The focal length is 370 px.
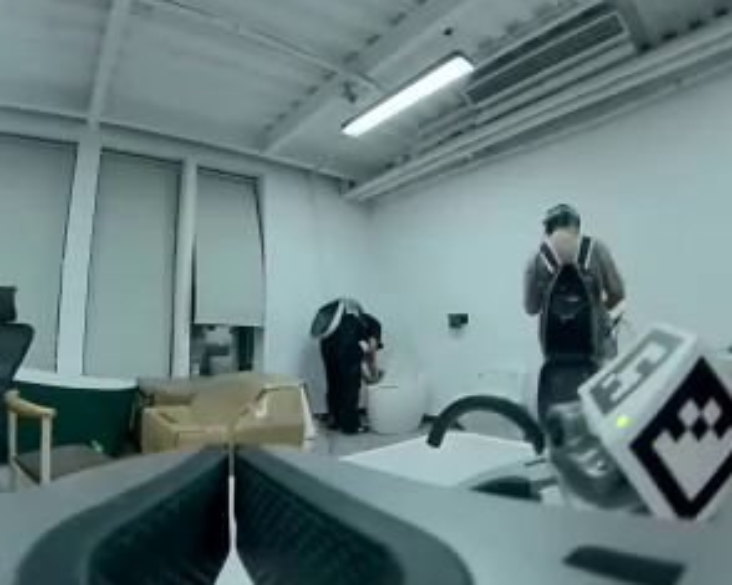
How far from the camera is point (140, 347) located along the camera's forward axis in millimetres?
2688

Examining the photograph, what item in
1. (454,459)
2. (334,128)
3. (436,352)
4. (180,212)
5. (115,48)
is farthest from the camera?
(436,352)

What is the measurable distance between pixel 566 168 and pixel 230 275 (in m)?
3.06

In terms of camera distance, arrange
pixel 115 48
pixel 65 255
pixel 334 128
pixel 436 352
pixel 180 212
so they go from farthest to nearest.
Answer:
1. pixel 436 352
2. pixel 334 128
3. pixel 180 212
4. pixel 65 255
5. pixel 115 48

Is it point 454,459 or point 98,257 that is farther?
point 98,257

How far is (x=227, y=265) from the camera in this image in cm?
327.2

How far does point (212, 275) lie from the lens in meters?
3.15

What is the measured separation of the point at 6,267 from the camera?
1979mm

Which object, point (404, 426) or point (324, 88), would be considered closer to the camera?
point (324, 88)

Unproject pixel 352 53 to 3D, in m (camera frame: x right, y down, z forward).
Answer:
(0.001, -1.715, 2.476)

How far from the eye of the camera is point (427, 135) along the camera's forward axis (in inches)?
144.55

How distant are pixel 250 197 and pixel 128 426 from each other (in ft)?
7.92

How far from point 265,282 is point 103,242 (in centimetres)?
156.9

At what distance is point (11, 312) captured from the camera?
110.1cm

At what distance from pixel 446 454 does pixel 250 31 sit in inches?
90.48

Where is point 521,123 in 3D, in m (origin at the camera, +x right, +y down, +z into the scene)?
(1.311, -1.298, 2.961)

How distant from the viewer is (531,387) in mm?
3210

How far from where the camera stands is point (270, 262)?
360.1 cm

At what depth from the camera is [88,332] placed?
2385 mm

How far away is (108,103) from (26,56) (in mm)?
806

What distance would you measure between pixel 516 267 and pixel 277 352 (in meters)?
2.29

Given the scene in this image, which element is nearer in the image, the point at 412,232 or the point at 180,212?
the point at 180,212

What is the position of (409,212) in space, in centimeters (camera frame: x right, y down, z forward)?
(50.0, -87.0, 427.3)
